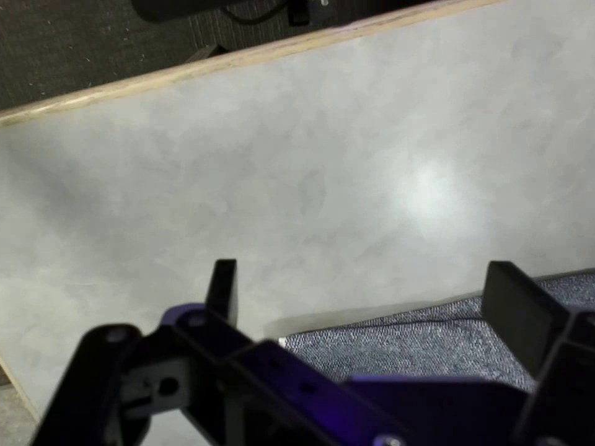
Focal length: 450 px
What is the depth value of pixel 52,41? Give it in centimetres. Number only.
108.3
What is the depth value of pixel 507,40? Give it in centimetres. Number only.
42.8
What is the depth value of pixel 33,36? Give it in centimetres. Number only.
107.5
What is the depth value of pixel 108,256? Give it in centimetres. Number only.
48.5
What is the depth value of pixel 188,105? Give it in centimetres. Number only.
42.6
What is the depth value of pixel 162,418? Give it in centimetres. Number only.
58.7
